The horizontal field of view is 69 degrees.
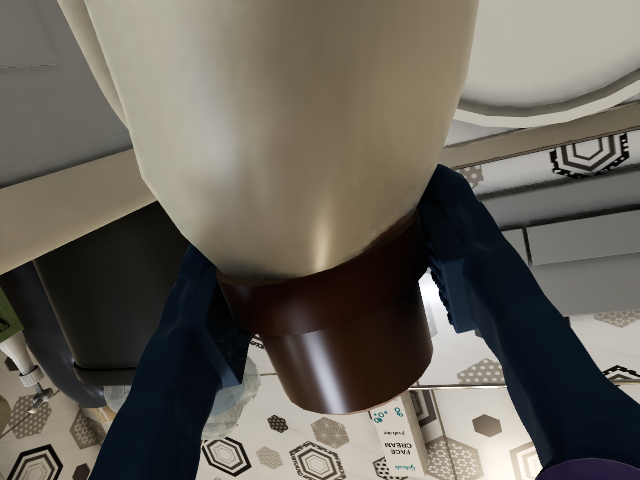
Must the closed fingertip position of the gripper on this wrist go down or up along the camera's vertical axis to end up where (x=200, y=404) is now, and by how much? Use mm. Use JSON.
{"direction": "down", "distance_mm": 35}

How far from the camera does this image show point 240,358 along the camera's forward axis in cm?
11.7

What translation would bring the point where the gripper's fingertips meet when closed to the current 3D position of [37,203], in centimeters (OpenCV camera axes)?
(-20.8, -2.7, 20.1)

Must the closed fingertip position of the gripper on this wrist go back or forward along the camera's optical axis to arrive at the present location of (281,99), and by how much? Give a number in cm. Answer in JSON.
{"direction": "back", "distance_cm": 6.9}

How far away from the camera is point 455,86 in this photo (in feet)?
0.27

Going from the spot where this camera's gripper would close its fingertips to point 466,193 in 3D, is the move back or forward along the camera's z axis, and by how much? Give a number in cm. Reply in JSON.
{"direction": "back", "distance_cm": 2.2}

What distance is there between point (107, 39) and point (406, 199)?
2.51 inches

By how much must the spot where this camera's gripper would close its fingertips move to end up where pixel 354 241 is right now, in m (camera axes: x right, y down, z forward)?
(0.004, 0.000, -0.048)

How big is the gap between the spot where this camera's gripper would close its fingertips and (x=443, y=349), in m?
0.52

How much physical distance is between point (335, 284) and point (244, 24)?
50 mm

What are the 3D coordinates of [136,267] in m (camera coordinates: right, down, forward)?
(-0.207, 0.031, 0.521)

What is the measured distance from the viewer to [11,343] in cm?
62.2

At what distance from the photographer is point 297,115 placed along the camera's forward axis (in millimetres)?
68

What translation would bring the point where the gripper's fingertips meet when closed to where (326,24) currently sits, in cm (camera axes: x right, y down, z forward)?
(-0.2, -2.9, -7.5)

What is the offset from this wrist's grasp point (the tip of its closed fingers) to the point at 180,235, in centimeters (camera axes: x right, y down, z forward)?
(-16.4, -0.6, 39.9)

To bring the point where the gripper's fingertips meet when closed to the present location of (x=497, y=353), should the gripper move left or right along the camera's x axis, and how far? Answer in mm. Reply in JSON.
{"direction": "right", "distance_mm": 32}

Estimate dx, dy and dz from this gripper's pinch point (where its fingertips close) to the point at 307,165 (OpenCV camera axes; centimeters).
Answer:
(-0.4, -1.2, -6.3)

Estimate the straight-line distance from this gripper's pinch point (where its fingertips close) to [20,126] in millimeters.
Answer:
317

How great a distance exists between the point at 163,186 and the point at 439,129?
0.06m

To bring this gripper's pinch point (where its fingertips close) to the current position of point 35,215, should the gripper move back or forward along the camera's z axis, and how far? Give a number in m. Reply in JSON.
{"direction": "forward", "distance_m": 0.198}
